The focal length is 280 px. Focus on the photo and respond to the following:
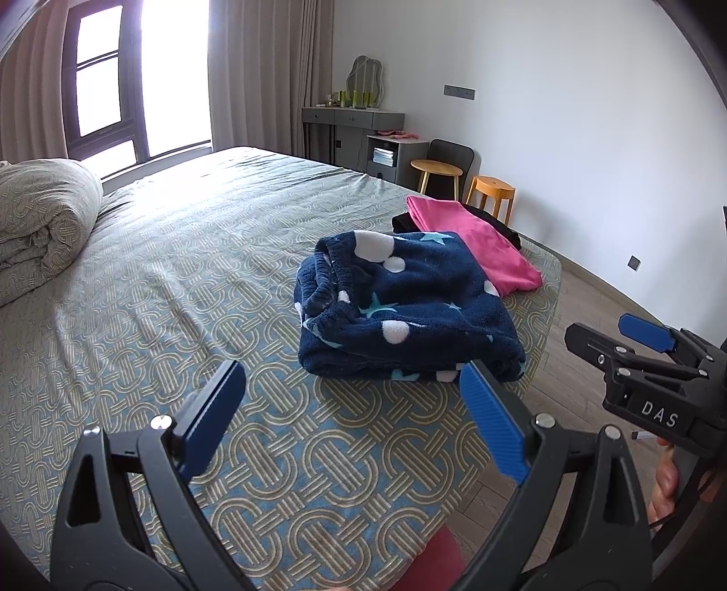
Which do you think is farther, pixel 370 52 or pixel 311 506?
pixel 370 52

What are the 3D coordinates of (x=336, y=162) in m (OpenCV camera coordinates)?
(-0.186, -1.547, 3.102)

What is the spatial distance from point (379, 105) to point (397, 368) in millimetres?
2830

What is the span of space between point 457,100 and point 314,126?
1.627 m

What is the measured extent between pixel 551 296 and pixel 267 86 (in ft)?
9.630

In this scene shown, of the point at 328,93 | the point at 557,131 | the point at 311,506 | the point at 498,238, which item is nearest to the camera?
the point at 311,506

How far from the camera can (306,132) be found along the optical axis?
109.74 inches

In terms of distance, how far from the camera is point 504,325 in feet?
0.980

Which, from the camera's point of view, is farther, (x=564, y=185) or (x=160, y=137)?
(x=160, y=137)

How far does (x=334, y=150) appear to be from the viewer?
3.017 meters

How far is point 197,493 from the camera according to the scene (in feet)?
0.659

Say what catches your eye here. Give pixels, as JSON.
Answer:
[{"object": "folded pink garment", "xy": [473, 245]}, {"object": "rolled quilt", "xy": [41, 217]}]

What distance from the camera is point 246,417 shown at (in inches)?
11.05

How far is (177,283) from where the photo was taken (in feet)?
1.525

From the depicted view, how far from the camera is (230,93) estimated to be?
1920 mm

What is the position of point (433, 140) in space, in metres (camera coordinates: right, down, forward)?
(0.692, -1.276, 2.057)

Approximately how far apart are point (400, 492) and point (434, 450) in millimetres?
61

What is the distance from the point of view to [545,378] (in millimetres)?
979
